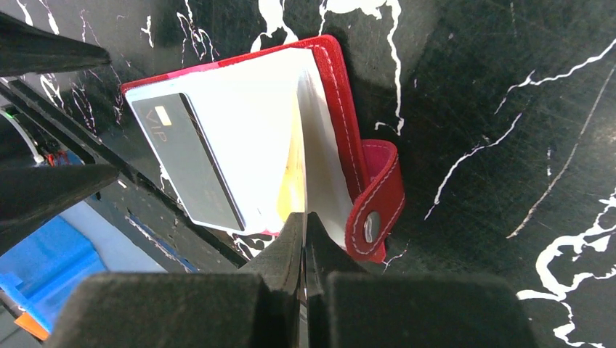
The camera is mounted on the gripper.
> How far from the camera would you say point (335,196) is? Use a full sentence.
Point (335,196) appears at a camera distance of 0.143 metres.
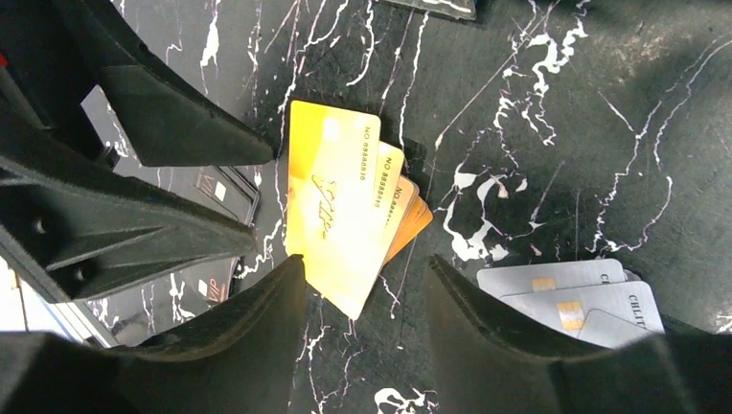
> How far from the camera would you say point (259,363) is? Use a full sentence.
Point (259,363) appears at a camera distance of 0.085 metres.
